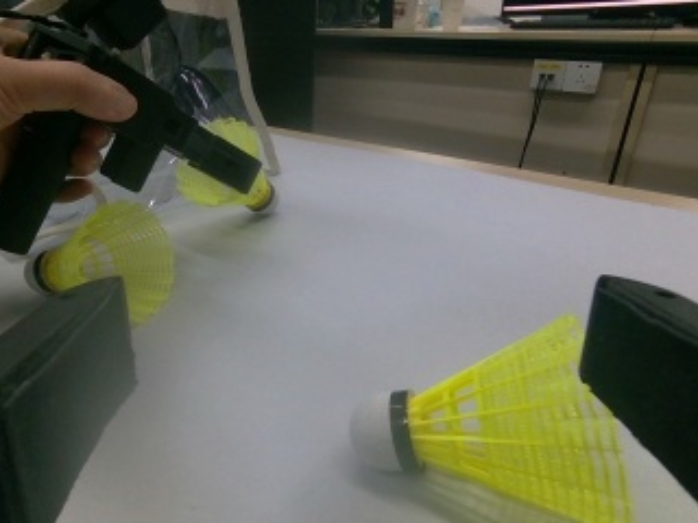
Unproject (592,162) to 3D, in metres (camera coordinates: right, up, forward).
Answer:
(0.691, 0.285, 1.405)

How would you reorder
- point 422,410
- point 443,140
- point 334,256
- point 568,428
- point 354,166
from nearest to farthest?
point 568,428, point 422,410, point 334,256, point 354,166, point 443,140

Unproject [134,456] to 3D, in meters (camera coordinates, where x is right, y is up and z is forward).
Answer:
(-0.080, -0.073, 0.171)

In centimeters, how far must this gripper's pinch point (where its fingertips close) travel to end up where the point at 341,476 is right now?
8.8

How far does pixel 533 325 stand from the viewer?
0.248m

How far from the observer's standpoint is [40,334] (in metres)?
0.061

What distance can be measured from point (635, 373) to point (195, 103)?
402 millimetres

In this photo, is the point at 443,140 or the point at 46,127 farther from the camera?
the point at 443,140

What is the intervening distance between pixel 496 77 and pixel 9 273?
1.465 metres

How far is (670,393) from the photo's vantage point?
2.77 inches

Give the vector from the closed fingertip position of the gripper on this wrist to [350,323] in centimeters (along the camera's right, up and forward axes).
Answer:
(0.0, -2.6, 13.5)

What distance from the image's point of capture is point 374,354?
22.6 centimetres

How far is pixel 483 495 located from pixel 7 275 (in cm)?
29.7

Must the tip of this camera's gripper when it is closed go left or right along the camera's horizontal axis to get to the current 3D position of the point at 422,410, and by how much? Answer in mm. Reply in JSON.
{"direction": "right", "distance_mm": 23}

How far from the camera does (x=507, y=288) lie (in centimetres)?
28.0

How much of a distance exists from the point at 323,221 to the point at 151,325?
0.160 metres

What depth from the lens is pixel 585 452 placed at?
4.93 inches

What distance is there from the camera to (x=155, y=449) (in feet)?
0.570

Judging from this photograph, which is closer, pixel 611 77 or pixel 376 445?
pixel 376 445

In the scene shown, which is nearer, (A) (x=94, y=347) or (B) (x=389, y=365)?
(A) (x=94, y=347)

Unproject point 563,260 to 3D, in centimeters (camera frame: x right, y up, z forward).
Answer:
(13.5, 0.1, 31.1)

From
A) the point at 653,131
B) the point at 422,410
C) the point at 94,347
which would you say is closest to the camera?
the point at 94,347

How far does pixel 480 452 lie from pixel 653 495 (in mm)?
68

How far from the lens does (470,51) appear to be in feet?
4.865

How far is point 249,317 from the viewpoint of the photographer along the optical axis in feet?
0.826

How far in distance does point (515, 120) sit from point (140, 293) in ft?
4.730

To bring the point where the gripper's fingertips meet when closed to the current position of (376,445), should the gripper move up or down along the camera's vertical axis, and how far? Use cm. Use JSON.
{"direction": "down", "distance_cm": 5.5}
